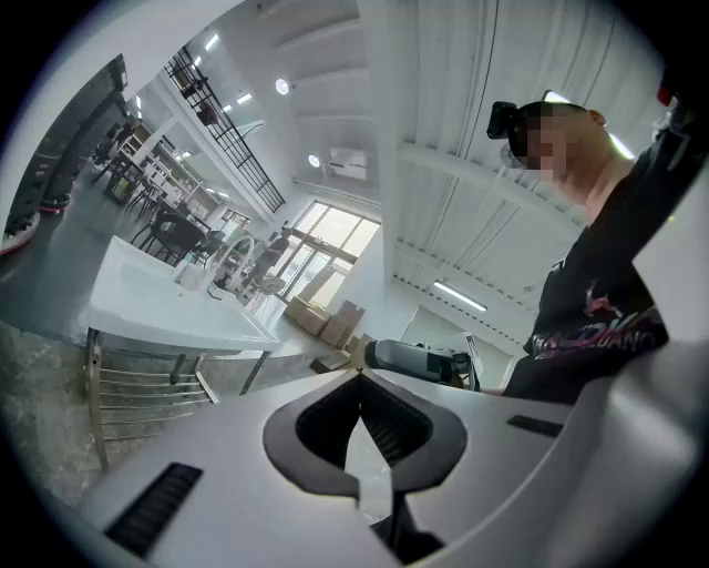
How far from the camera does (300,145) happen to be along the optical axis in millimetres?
5699

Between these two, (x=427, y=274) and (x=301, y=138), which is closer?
(x=427, y=274)

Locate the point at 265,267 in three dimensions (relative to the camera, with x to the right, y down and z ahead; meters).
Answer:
(-1.966, -0.386, 3.292)

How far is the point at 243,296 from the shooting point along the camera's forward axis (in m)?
2.92

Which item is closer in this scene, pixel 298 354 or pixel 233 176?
pixel 298 354

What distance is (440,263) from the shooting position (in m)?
2.95

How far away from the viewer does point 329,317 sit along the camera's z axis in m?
4.44

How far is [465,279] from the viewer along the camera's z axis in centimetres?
284.6

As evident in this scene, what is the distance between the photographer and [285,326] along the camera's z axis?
321.8 cm

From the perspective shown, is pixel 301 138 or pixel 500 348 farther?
pixel 301 138

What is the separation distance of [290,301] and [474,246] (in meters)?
4.35

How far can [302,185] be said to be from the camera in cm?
676.5

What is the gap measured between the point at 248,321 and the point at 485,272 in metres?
3.24

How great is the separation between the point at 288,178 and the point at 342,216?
3.25 m

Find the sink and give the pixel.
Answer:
[155,317]

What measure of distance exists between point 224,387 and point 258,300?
105.72 inches

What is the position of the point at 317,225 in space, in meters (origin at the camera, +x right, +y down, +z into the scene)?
(-1.636, -2.455, 6.486)

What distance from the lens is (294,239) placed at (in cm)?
645.3
